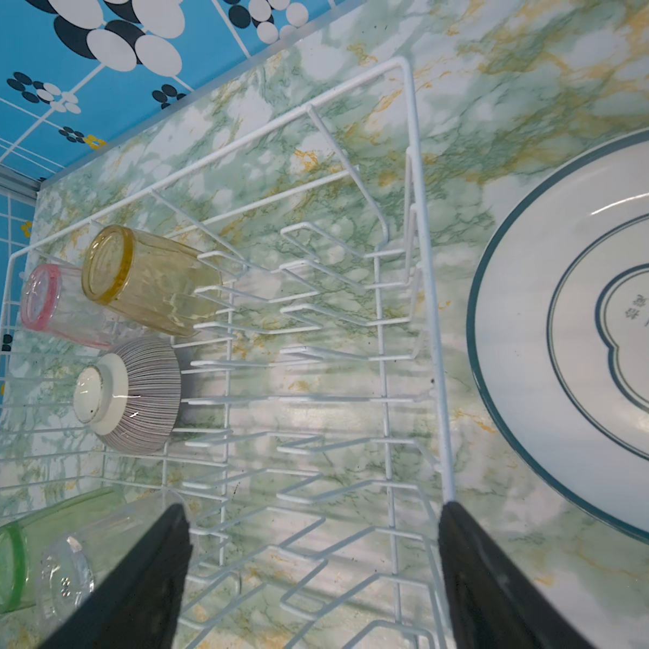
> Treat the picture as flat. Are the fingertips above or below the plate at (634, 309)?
below
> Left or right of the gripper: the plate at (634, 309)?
right
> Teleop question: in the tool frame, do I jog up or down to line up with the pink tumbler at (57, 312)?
down
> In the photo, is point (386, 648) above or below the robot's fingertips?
below
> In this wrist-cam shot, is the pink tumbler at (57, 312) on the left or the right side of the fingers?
left
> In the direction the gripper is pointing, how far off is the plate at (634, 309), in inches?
roughly 3.8 in
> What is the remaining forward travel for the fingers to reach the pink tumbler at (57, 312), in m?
roughly 0.248 m
